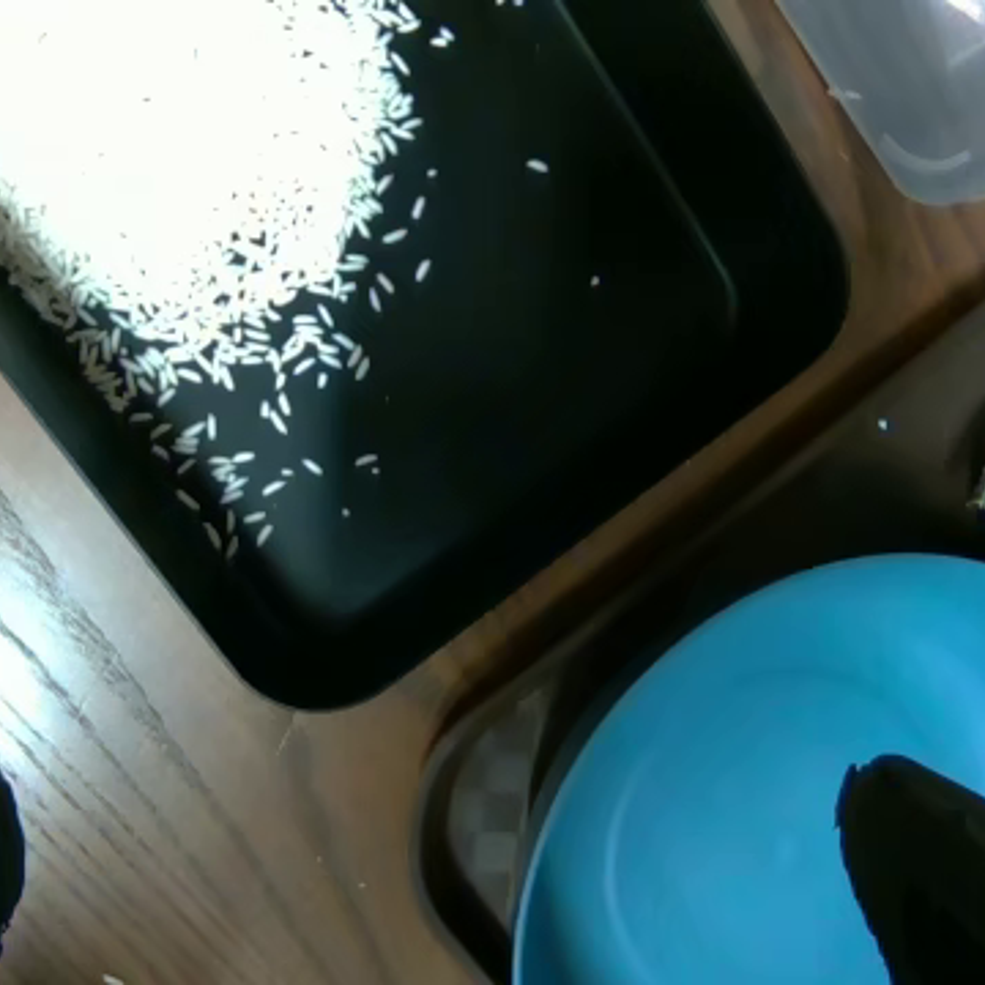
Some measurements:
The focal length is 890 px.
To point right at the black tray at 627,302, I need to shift 5.9 centimetres to the right and 0.9 centimetres up.
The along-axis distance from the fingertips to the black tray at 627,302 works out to 18.4 centimetres.
